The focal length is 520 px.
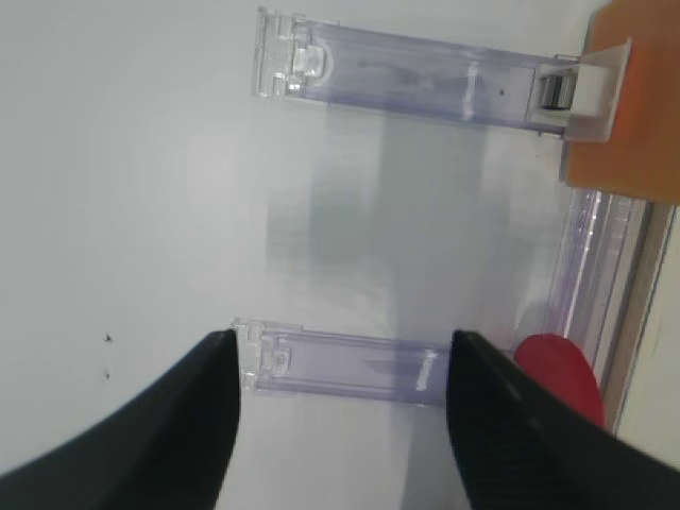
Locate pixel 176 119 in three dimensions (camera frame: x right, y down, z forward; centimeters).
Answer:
(-7.9, -5.4, 25.1)

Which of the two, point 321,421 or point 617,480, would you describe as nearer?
point 617,480

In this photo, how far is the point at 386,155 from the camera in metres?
0.259

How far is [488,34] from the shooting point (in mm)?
250

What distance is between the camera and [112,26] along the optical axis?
0.242m

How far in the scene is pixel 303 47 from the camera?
0.247 metres

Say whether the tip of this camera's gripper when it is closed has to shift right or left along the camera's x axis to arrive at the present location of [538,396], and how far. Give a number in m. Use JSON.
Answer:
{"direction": "right", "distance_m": 0.032}

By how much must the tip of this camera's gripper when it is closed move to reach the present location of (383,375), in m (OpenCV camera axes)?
(0.021, 0.049, 0.160)

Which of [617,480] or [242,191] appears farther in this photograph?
[242,191]

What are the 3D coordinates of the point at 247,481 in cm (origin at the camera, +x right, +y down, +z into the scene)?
(-5.2, 13.7, 28.9)

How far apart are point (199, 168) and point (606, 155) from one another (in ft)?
0.601

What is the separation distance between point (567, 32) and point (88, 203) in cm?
24.6

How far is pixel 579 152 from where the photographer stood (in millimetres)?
236

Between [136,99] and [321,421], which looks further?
[321,421]

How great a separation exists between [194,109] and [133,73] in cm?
3.2

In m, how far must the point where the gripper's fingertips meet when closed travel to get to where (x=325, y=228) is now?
0.147

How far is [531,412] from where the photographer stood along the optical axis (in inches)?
3.24

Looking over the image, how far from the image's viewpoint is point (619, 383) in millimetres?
278

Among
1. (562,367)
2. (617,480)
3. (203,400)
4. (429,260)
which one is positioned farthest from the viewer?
(429,260)

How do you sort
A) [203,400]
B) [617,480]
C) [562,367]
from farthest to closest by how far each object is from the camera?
[562,367]
[203,400]
[617,480]

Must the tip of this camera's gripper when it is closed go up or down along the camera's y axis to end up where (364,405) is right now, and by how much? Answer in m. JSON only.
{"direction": "down", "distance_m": 0.066}

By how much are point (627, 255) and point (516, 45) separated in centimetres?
12.1

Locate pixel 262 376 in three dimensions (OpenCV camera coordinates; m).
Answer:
(-0.042, 0.077, 0.278)

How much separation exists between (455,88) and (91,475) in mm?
231

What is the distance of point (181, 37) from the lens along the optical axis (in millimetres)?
245

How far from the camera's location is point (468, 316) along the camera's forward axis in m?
0.277

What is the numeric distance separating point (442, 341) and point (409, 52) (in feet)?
0.489
